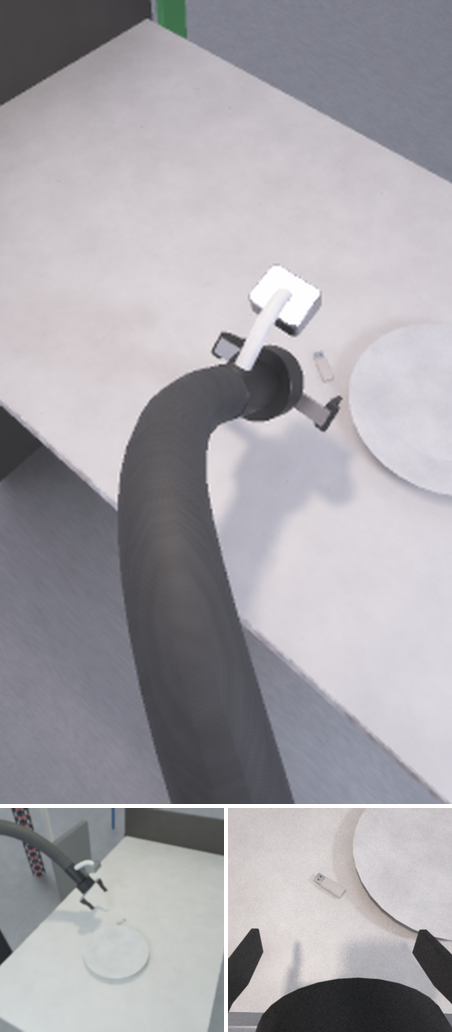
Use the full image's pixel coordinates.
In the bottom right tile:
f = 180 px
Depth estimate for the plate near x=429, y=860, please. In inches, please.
9.8 in
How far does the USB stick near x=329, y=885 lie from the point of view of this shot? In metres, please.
0.226 m
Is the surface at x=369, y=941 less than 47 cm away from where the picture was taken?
yes
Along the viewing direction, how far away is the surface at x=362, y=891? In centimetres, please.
23.6 cm
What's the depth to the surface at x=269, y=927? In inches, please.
8.4 in
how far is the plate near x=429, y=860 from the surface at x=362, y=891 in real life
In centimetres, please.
9.9 cm
